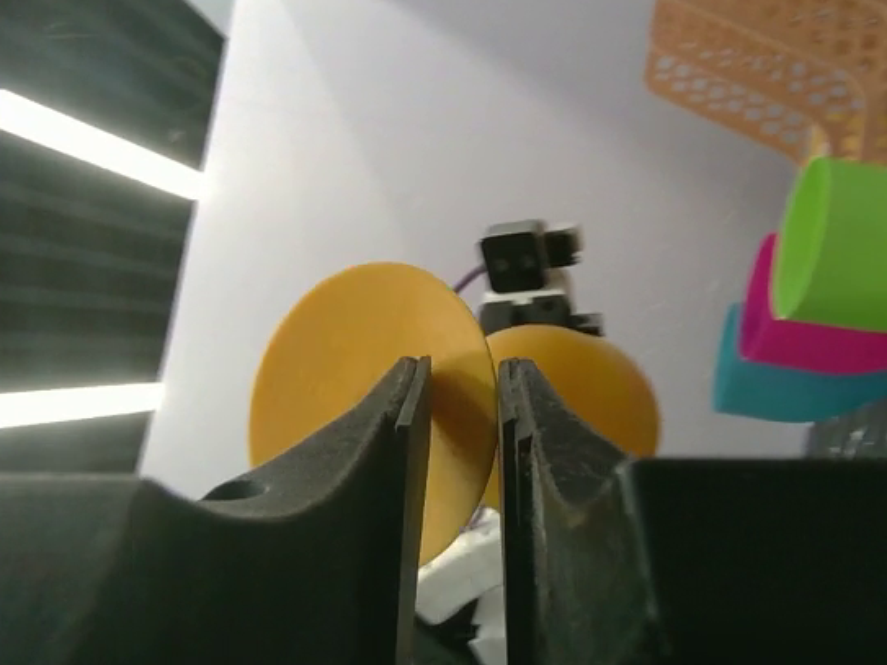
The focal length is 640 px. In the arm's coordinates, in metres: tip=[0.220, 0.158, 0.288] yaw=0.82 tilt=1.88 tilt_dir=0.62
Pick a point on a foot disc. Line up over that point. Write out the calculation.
Foot disc: at (343, 373)
Spot straight below the gripper: (464, 369)
Error right in the image ≈ -0.008 m
Error up in the image ≈ 0.002 m
Image right, in the arm's axes = (cos(yaw), sin(yaw)) = (cos(0.82), sin(0.82)) = (0.682, 0.731)
Image up, in the arm's axes = (-sin(yaw), cos(yaw)) = (-0.731, 0.682)
Move = error right * image right + error up * image up = -0.008 * (0.682, 0.731) + 0.002 * (-0.731, 0.682) = (-0.007, -0.004) m
Goal = tip + move = (0.220, 0.158) + (-0.007, -0.004) = (0.213, 0.154) m
Distance to move = sqrt((-0.007)^2 + (-0.004)^2) = 0.008 m
Lined up before the move (within 0.02 m)? 0.008 < 0.02, so yes
